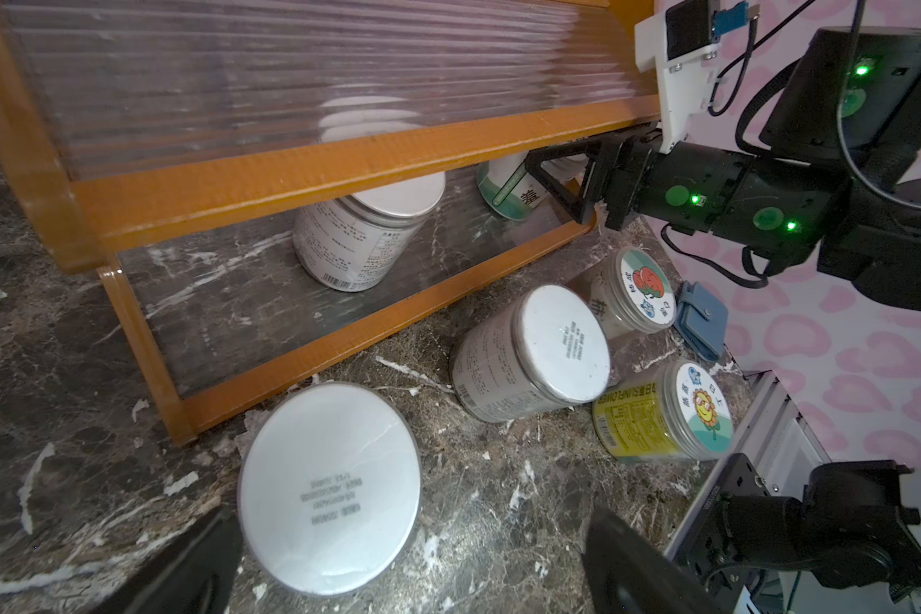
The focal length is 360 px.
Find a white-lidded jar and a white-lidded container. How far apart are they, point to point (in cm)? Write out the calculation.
White-lidded jar: pixel (530, 360), depth ≈ 24.4 cm
White-lidded container: pixel (330, 477), depth ≈ 16.4 cm
Difference in the image plane ≈ 12.5 cm
Depth difference = 24.4 − 16.4 = 8.0 cm
Straight-line distance = √(difference in the image plane² + depth difference²) = √(12.5² + 8.0²) = 14.8 cm
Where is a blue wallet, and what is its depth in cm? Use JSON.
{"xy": [702, 314], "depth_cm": 52.1}
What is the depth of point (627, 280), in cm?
34.7
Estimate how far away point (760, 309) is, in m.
0.58
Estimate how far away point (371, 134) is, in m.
0.17
